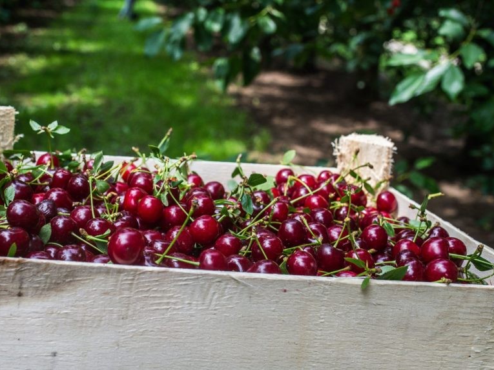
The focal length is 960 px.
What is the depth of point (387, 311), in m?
0.608
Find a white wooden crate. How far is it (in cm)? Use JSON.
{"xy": [210, 305], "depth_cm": 59.8}
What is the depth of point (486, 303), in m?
0.616
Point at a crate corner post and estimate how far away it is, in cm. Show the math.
Pixel: (366, 154)
Edges: (334, 141), (392, 170)
Apparent size = sqrt((392 - 334)^2 + (170 - 141)^2) = 65 px
Physical size ≈ 5.8 cm
Distance from the camera = focal length * physical size / apparent size = 960 * 5.8 / 65 = 85.7 cm
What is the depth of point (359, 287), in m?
0.602
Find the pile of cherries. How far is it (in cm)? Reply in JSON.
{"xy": [206, 223], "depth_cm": 66.6}
